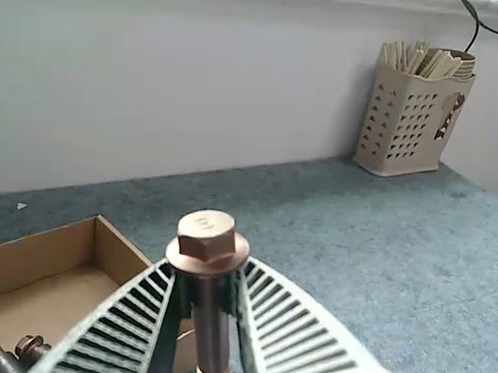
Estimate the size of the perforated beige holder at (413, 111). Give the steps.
Physical span ≈ 14.7 cm
Edge pixels: (398, 173), (424, 79)
Span in pixels = √((424 − 398)² + (173 − 79)²) = 98 px
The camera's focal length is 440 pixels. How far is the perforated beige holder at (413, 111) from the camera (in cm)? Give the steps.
Distance = focal length × physical span / span in pixels = 440 × 14.7 / 98 = 66.0 cm
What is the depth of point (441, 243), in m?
0.526
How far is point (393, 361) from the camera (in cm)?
35.6
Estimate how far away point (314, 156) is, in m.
0.678
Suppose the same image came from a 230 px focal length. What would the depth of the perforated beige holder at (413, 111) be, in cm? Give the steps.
Distance = focal length × physical span / span in pixels = 230 × 14.7 / 98 = 34.5 cm
